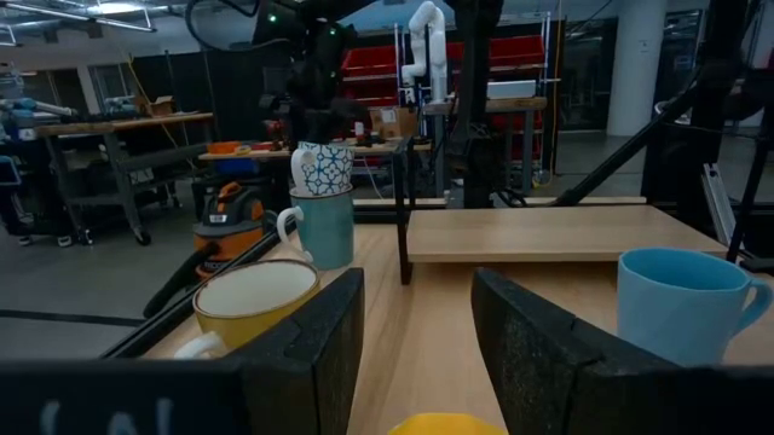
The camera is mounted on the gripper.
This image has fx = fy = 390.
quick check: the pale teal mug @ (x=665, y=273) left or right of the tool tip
right
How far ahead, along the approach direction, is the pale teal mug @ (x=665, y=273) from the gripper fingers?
9.1 inches
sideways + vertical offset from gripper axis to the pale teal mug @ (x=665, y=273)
right: 9.8 inches; down: 4.5 inches
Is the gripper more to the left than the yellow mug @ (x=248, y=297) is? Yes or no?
no
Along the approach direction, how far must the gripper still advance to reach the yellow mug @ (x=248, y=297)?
6.2 inches
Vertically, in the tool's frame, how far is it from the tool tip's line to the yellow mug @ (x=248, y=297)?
down: 3.8 inches
